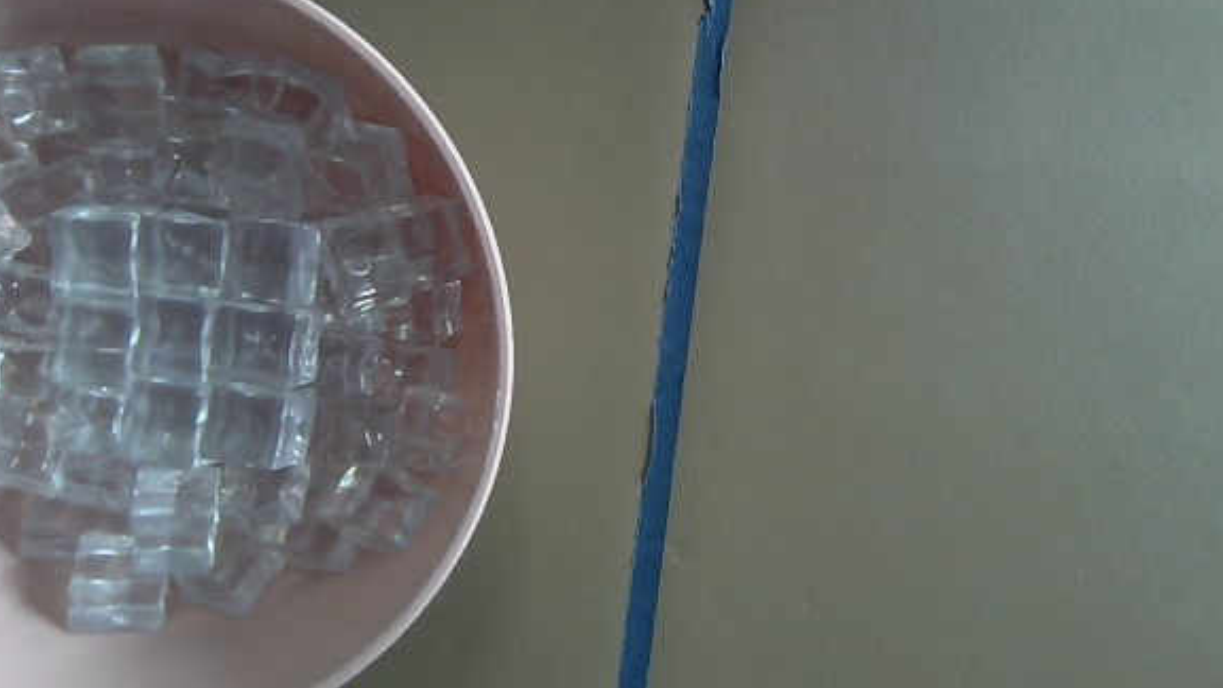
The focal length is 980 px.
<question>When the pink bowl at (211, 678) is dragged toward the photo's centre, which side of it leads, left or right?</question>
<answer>Right</answer>
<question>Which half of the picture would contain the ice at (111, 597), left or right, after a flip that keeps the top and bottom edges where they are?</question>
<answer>Right</answer>
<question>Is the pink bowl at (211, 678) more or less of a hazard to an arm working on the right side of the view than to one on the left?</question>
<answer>Less</answer>
